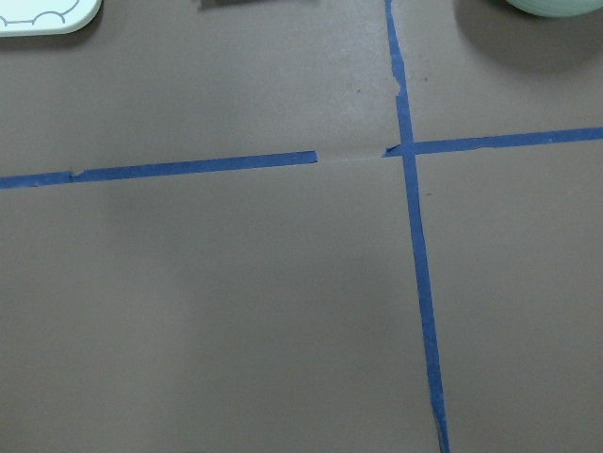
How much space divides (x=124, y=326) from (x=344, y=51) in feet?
0.907

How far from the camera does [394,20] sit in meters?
0.362

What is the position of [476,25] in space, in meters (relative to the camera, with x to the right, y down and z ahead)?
(0.143, -0.164, 0.359)

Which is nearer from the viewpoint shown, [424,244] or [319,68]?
[424,244]

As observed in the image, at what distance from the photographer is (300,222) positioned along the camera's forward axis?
0.336 metres

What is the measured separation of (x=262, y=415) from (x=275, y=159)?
0.191 m

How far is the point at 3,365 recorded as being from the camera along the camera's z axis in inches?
12.69

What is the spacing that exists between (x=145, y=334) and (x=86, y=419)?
72 millimetres

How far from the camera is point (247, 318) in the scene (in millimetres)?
325

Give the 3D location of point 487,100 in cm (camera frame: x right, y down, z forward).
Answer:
(14.8, -10.0, 34.9)

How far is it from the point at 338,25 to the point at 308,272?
206mm

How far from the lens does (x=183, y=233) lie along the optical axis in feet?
1.103

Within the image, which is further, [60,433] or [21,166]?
[21,166]

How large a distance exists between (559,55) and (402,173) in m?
0.164

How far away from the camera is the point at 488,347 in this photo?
12.52 inches

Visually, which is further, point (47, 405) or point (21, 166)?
point (21, 166)

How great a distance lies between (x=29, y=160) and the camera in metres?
0.347

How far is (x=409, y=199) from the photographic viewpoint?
0.337 m

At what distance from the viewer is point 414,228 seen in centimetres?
33.3

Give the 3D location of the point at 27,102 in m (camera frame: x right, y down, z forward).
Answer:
(-0.225, -0.100, 0.356)

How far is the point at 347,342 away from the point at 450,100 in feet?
0.678
